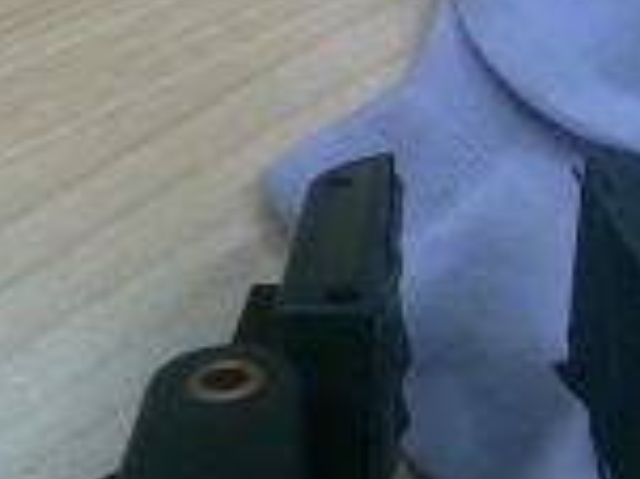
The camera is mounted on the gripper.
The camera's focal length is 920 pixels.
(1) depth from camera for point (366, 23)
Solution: The distance from the camera to point (366, 23) is 14.0 cm.
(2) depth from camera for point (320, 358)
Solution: The distance from the camera to point (320, 358) is 7.5 cm.
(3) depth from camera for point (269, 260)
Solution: The distance from the camera to point (269, 260) is 12.1 cm.
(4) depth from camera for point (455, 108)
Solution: The distance from the camera to point (455, 108) is 11.3 cm.
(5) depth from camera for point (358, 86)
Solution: The distance from the camera to point (358, 86) is 13.4 cm.
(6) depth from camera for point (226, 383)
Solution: The distance from the camera to point (226, 383) is 7.2 cm.
